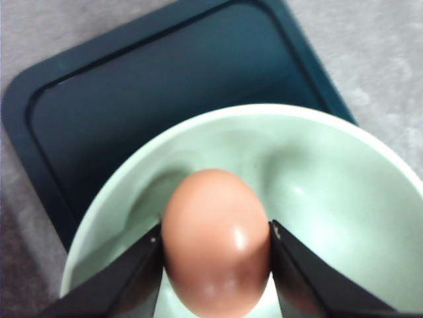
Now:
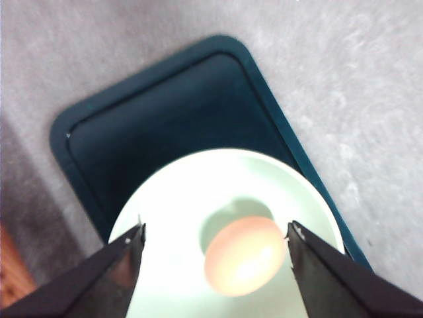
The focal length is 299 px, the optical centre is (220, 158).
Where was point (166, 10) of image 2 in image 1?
out of view
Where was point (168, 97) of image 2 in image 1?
[173, 58]
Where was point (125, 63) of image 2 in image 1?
[114, 13]
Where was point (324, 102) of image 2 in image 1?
[383, 71]
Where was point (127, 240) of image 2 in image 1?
on the gripper
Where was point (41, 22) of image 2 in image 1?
out of view
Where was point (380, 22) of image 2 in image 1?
out of view
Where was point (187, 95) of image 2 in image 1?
[198, 56]
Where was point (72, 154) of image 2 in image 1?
[33, 132]
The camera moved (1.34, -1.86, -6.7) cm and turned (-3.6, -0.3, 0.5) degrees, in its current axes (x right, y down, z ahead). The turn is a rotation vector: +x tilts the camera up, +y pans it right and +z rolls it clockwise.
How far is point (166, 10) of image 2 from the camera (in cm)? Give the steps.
Same point in image 1: out of view, so can't triangulate
Depth ~ 23.5 cm
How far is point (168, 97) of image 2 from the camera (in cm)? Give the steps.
Same point in image 1: (173, 58)
Lens distortion: small
With the camera's turn undone = (173, 58) rotated by (3.6, 0.3, -0.5) degrees = (173, 37)
Disparity in y = 37 - 97 = -60 px
Pixels from centre = 37 - 158 = -121 px
Depth = (focal length * move down - pixels from centre * move ahead) / disparity = (299 * (-1.86) - (-121) * (-6.7)) / (-60) = (-556.14 - 810.7) / (-60) = -1366.84 / (-60) = 22.8 cm
